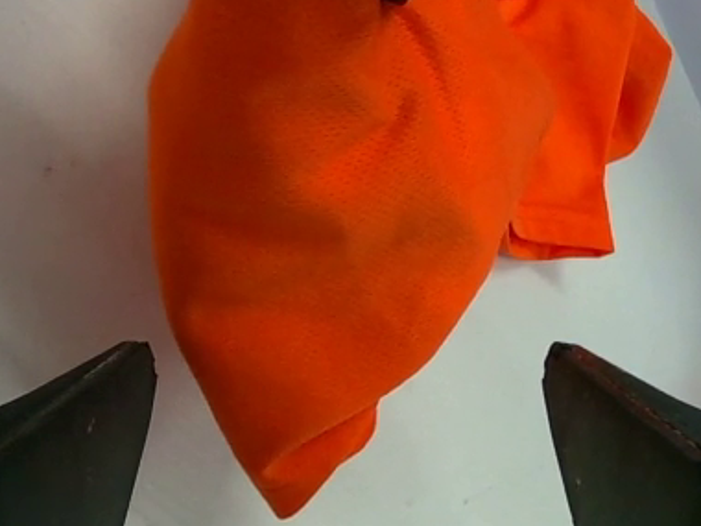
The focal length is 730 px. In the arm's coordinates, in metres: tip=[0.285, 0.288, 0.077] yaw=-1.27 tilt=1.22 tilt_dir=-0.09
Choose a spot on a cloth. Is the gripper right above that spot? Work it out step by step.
Cloth: at (353, 148)
Spot straight below the gripper: (344, 359)
Gap right in the image: about -0.019 m
Gap up in the image: about 0.034 m
Image right, in the arm's axes = (cos(yaw), sin(yaw)) = (cos(-1.27), sin(-1.27)) = (0.296, -0.955)
Image up, in the arm's axes = (-sin(yaw), cos(yaw)) = (0.955, 0.296)
Move = gap right * image right + gap up * image up = -0.019 * (0.296, -0.955) + 0.034 * (0.955, 0.296) = (0.027, 0.028) m
New position = tip + move = (0.285, 0.288) + (0.027, 0.028) = (0.312, 0.316) m
Distance to move = sqrt(0.027^2 + 0.028^2) = 0.039 m
Lined up (within 0.02 m)? 0.039 >= 0.02, so no
